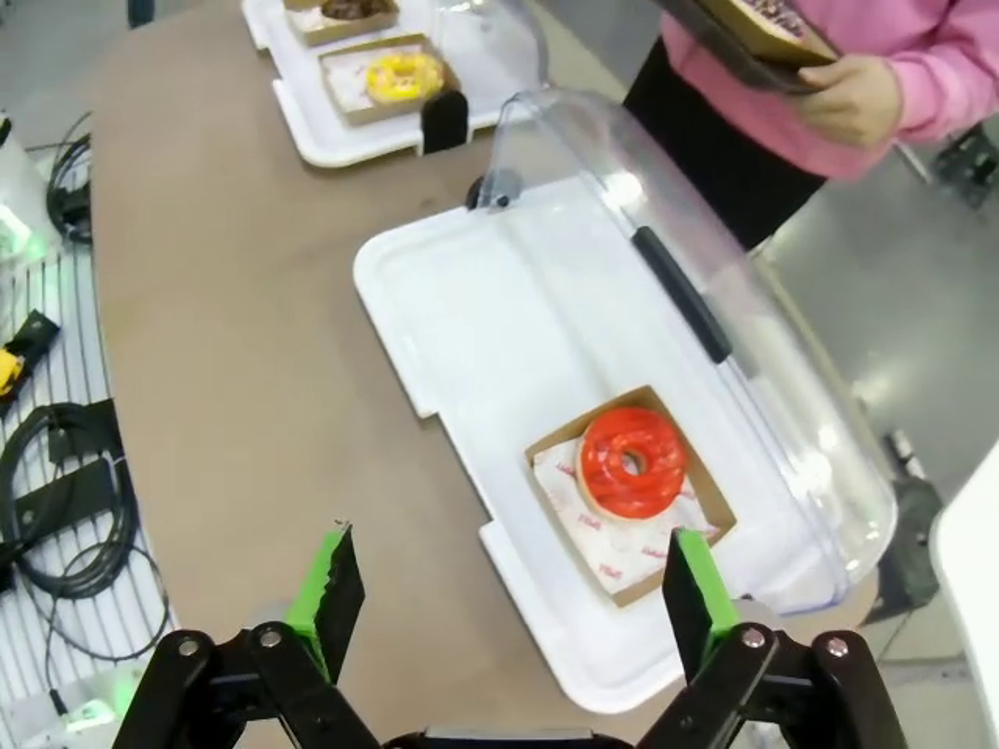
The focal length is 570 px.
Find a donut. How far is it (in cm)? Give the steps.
Pixel: (632, 459)
Edge pixels: (631, 408), (631, 518)
Size in pixels = 518 - 408 = 110 px
Actual size: about 9.1 cm
Distance from the camera = focal length * actual size / size in pixels = 570 * 9.1 / 110 = 47.2 cm
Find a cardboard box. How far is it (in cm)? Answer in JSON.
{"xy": [715, 511], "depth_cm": 44.4}
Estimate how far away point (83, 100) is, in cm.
161.9
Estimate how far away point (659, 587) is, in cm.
42.5
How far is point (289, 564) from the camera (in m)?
0.41
